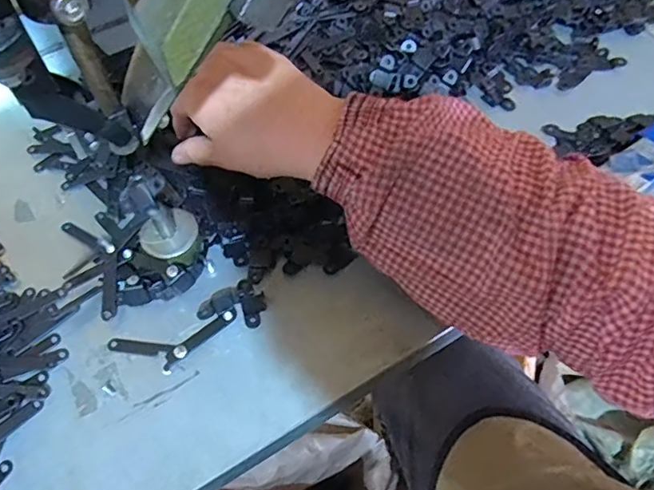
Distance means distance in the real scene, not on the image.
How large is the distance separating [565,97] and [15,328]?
44.2cm

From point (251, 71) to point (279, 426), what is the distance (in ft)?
0.697

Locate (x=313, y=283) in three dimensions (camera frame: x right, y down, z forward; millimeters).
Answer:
(-9, 26, 363)

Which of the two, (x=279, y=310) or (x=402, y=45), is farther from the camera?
(x=402, y=45)

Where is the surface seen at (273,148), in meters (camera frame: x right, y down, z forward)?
(-0.032, -0.057, 0.321)

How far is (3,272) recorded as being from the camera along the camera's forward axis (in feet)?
1.191

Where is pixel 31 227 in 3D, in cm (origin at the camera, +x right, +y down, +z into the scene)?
(-21.7, -1.3, 38.6)

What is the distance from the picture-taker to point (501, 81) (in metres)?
0.447

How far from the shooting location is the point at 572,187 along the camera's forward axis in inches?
11.43

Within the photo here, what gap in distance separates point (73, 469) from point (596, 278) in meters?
0.299

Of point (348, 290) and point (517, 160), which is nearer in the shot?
point (517, 160)

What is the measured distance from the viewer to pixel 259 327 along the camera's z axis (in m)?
0.346

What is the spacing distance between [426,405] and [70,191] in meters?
0.375

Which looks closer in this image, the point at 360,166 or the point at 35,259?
the point at 360,166

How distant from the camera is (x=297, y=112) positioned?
1.058 ft

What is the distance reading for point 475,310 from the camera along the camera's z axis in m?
0.313

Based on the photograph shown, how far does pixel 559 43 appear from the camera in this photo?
0.470 metres

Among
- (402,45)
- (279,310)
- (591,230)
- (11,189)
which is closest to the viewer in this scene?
(591,230)

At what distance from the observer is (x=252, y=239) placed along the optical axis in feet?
1.218

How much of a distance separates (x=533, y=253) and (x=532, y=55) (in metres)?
0.244

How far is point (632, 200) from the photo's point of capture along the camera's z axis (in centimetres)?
29.0

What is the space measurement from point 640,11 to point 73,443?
0.555m

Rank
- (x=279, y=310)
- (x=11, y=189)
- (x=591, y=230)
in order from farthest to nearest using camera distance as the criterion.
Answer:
(x=11, y=189) > (x=279, y=310) > (x=591, y=230)
